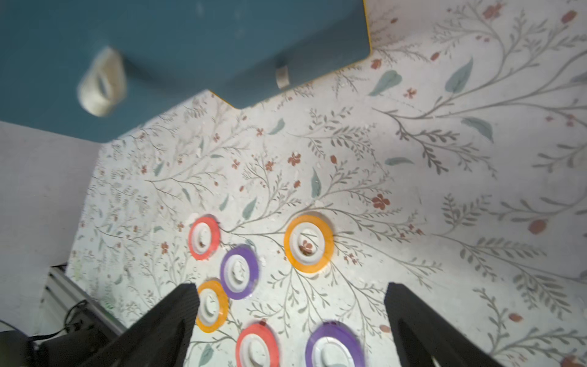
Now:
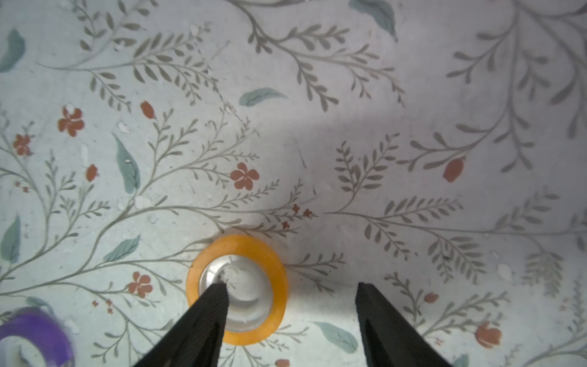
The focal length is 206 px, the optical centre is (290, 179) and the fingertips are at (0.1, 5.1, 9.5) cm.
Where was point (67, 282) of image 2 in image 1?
[267, 236]
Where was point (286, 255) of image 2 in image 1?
[399, 254]
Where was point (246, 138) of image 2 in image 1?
[385, 181]
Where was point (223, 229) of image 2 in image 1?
[361, 228]
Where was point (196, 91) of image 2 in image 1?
[361, 154]
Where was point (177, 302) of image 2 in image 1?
[323, 264]
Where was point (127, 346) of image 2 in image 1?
[288, 282]
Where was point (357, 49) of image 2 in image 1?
[464, 144]
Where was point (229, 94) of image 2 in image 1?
[379, 158]
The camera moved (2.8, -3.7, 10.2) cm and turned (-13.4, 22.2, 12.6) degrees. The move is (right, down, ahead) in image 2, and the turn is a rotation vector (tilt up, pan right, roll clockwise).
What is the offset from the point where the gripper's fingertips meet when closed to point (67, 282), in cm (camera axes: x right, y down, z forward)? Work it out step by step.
Match in image 1: (267, 236)
Lens distortion: small
Without the rotation = (267, 236) rotated by (13.4, -22.2, -12.6) degrees = (191, 203)
Disparity in x = 191 - 67 = 124 px
Pixels from centre = 191 - 290 = -99 px
Depth = (focal length × move right - pixels from centre × move ahead) / disparity = (206 × 2.8 - (-99) × 10.2) / 124 = (576.8 - (-1009.8)) / 124 = 1586.6 / 124 = 12.8 cm
Right of the camera ≈ -14.0 cm
Down from the camera ≈ 6.0 cm
Offset = (right, down, depth) - fingertips = (-14.0, 6.0, 12.8) - (0.1, 5.1, 9.5) = (-14.1, 0.9, 3.3) cm
Between the fingers? no
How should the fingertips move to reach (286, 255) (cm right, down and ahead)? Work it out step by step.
Match in image 1: (399, 254)
Lens distortion: small
Without the rotation = (399, 254) rotated by (13.4, -22.2, -12.6) degrees = (315, 184)
Disparity in y = 184 - 255 = -71 px
Pixels from centre = 184 - 179 = 5 px
Depth = (focal length × move down - pixels from centre × move ahead) / disparity = (206 × (-3.7) - 5 × 10.2) / (-71) = (-762.2 - 51) / (-71) = -813.2 / (-71) = 11.5 cm
Right of the camera ≈ -0.3 cm
Down from the camera ≈ 4.0 cm
Offset = (right, down, depth) - fingertips = (-0.3, 4.0, 11.5) - (0.1, 5.1, 9.5) = (-0.4, -1.1, 2.0) cm
Between the fingers? no
